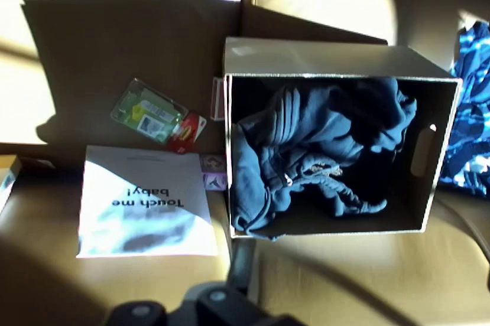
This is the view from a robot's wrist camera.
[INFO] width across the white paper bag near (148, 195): 9.0 inches
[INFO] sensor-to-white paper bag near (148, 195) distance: 33.6 inches
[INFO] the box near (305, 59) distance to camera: 29.3 inches
